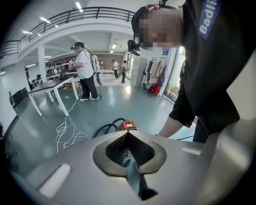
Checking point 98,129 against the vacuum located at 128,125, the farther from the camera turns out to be point 98,129.
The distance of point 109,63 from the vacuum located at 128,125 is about 7.1 m.
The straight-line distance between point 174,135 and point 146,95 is 1.7 m.
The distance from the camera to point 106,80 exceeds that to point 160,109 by 2.4 m.
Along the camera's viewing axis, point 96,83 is 3.3 m out.
